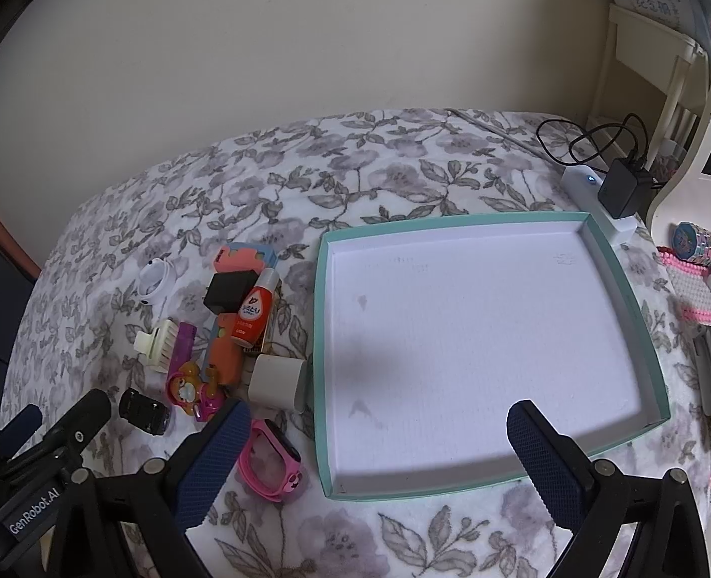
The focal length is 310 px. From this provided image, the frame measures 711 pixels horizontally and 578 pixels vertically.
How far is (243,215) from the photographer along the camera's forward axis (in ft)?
1.256

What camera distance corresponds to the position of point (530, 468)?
7.6 cm

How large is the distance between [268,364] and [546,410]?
9.10 inches

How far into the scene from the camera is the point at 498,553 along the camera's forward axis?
0.148 metres

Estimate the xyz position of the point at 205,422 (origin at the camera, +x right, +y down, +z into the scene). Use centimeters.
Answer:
(-13.4, 11.4, 23.2)

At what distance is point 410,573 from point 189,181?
24.59 inches

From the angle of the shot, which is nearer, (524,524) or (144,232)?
(524,524)

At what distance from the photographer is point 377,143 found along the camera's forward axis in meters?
0.424

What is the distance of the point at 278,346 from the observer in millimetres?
278

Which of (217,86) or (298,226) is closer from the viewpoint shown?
(298,226)

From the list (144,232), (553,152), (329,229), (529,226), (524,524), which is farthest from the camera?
(144,232)

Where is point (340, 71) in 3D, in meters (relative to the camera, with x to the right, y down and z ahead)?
(-0.032, -0.384, 0.447)

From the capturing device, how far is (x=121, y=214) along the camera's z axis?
497 millimetres

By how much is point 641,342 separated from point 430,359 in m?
0.209

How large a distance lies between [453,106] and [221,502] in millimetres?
663

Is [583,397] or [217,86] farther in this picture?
[217,86]

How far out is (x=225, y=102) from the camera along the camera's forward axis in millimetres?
488

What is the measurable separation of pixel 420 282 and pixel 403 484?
6.97 inches

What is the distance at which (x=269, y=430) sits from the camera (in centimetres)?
21.9

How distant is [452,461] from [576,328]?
0.165 metres

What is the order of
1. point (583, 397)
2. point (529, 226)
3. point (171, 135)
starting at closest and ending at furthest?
point (583, 397)
point (529, 226)
point (171, 135)

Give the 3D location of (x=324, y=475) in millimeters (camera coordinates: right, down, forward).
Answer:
(-24, 130, 189)

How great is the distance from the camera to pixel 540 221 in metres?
0.279
